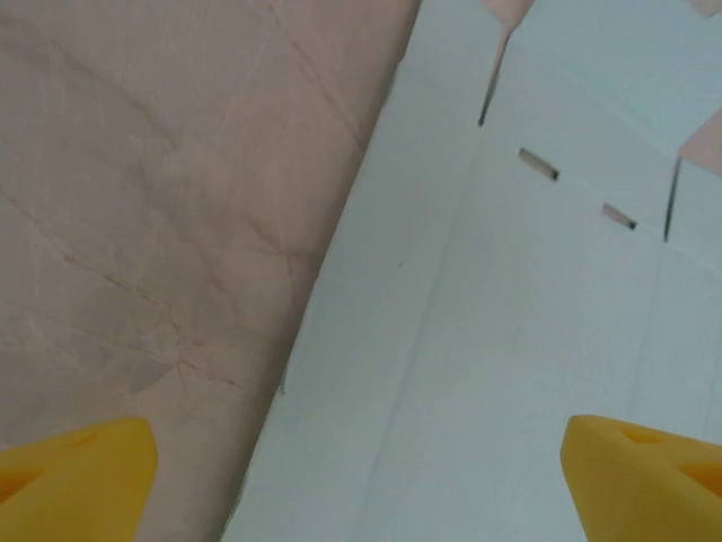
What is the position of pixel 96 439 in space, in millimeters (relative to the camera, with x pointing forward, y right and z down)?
(78, -46, 30)

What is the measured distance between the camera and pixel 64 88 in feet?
0.358

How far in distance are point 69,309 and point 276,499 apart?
0.073 metres

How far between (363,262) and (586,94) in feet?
0.408

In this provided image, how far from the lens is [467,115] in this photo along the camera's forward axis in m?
0.156

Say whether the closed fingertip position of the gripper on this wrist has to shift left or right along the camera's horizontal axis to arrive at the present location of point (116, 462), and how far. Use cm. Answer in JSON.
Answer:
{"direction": "left", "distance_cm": 4.4}

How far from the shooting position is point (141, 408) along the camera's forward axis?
110mm

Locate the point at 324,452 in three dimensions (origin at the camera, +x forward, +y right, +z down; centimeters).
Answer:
(12.7, -0.9, 5.2)

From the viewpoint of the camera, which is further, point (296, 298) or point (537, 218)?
point (537, 218)

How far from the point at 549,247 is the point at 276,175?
0.105m

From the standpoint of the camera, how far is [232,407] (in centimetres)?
11.8

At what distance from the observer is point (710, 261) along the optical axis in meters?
0.204

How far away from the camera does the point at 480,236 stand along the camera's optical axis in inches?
6.07

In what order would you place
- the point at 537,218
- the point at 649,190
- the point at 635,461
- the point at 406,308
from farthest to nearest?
the point at 649,190 > the point at 537,218 > the point at 406,308 > the point at 635,461

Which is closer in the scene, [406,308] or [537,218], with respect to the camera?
[406,308]

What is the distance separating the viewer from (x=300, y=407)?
4.94 inches

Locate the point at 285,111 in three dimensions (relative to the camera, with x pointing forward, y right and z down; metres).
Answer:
(0.131, -0.020, -0.048)

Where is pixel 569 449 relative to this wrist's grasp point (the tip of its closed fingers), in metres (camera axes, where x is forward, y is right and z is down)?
(-0.001, 0.044, 0.002)

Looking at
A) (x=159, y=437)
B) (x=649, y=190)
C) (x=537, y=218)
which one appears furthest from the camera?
(x=649, y=190)

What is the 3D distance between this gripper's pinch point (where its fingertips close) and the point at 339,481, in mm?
44

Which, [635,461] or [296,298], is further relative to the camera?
[296,298]

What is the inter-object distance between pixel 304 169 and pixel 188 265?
4.3 centimetres

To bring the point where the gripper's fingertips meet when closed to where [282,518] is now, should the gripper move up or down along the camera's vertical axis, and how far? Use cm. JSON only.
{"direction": "down", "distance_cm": 3.3}

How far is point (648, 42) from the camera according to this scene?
196 mm

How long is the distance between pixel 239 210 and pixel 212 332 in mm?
34

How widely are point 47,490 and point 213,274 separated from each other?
0.064m

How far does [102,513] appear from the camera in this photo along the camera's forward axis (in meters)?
0.076
